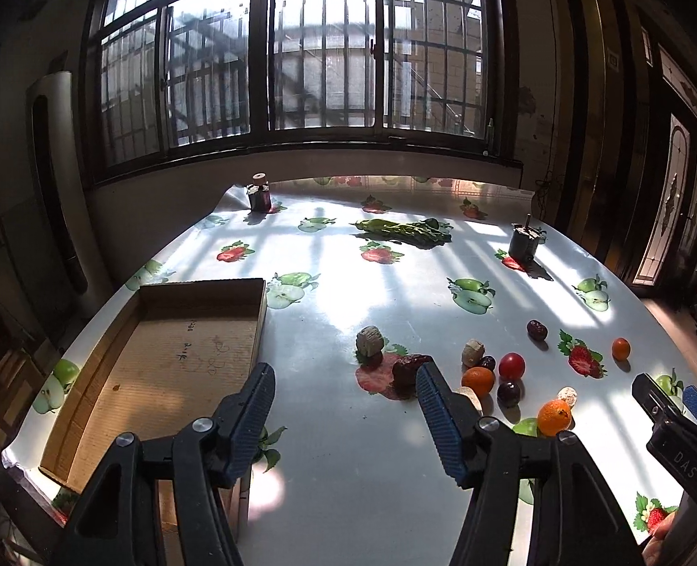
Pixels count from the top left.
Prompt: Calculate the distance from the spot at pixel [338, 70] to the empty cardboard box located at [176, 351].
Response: 144.4 centimeters or so.

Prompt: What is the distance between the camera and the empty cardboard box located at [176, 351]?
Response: 27.8 centimeters, roughly.

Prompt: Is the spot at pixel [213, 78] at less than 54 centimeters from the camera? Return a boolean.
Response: false

